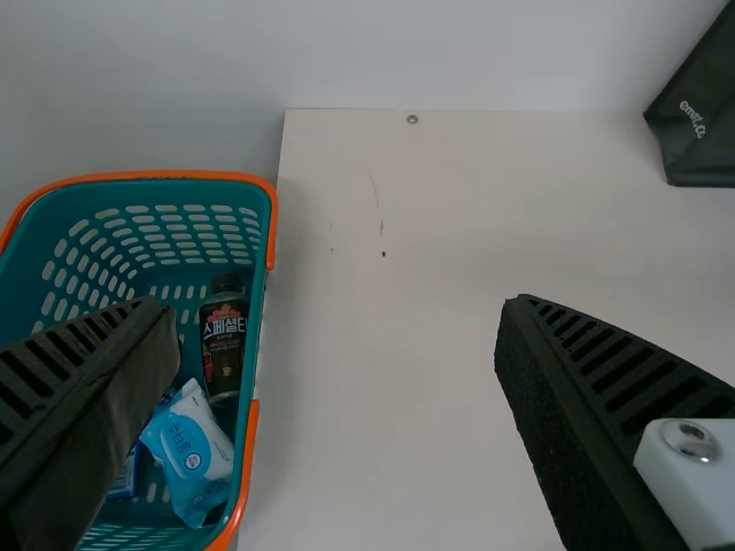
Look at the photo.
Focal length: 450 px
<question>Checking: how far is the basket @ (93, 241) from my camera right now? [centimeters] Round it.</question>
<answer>54 centimeters from the camera.</answer>
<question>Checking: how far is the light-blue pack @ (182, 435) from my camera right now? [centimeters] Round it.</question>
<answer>Depth: 48 centimeters.</answer>
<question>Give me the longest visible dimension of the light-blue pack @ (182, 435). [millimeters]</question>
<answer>Probably 122 millimeters.</answer>
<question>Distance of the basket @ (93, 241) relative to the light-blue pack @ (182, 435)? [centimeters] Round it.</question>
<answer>I get 26 centimeters.</answer>
